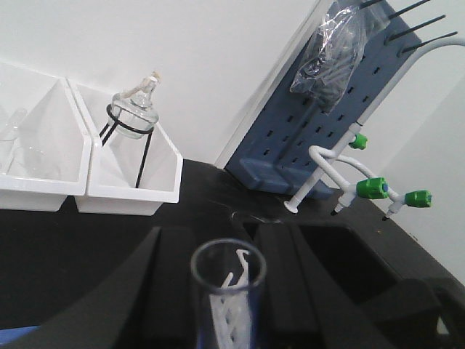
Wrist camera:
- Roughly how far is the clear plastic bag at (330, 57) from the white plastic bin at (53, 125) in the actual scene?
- roughly 57.3 centimeters
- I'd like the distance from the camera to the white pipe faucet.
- I'd say 97.0 centimeters.
